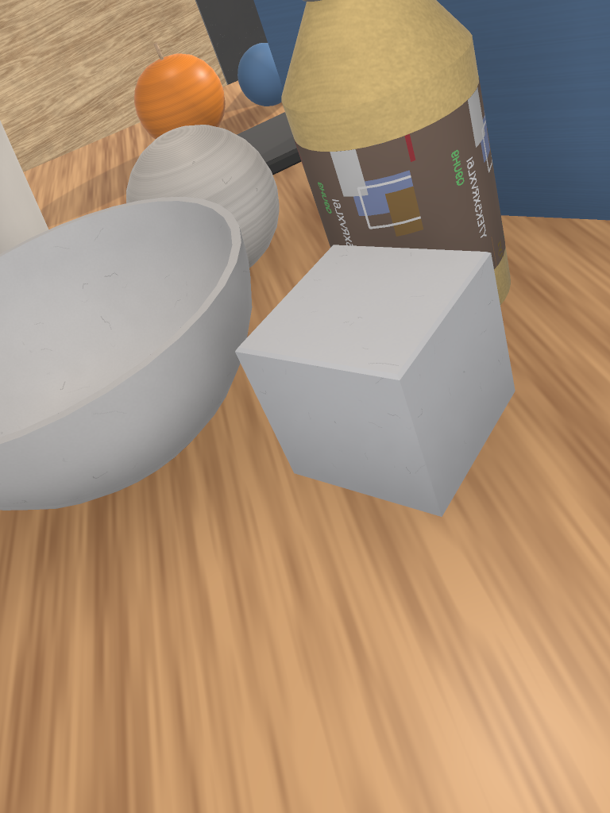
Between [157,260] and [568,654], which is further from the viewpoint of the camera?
[157,260]

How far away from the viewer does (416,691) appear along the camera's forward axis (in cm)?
15.6

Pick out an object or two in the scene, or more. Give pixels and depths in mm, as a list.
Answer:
- ball [260,76]: 471 mm
- cube [385,371]: 160 mm

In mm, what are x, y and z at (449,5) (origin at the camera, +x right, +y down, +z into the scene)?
(50, -139, 246)

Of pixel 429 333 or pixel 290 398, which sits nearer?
pixel 429 333

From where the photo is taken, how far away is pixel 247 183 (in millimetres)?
288

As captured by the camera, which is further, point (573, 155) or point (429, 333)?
point (573, 155)

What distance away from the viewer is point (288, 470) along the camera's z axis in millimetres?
221

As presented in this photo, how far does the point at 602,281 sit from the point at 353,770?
0.575 ft

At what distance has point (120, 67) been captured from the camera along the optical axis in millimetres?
3459

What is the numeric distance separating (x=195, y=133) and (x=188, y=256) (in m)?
0.055

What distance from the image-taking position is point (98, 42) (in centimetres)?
335.6

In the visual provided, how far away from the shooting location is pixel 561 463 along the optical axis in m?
0.189

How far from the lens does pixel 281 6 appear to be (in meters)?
0.287

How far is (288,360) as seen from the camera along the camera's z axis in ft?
0.578

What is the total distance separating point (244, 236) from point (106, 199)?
0.695 ft

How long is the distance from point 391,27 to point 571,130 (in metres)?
0.093

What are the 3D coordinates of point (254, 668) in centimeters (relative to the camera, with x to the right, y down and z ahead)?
(-1.2, 6.4, 17.3)
